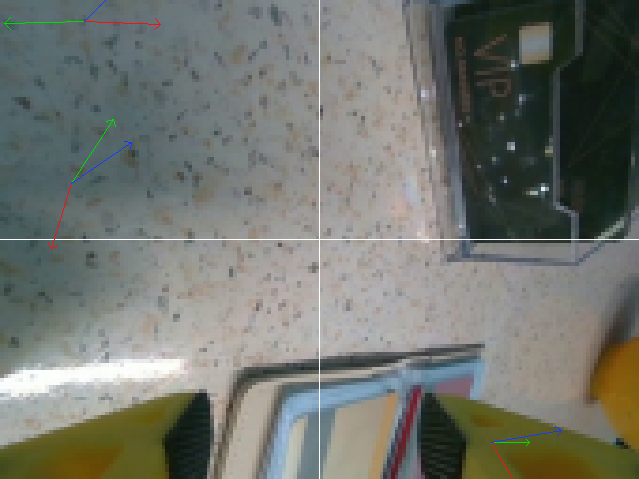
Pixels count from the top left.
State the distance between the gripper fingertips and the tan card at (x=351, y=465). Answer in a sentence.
The Euclidean distance from the gripper fingertips to the tan card at (x=351, y=465) is 10.0 cm.

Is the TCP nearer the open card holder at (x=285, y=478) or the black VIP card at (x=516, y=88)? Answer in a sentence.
Weighing the open card holder at (x=285, y=478) against the black VIP card at (x=516, y=88), the one closer to the hand is the open card holder.

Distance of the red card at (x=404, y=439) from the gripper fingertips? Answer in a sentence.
The red card at (x=404, y=439) lies roughly 12.4 cm from the fingertips.

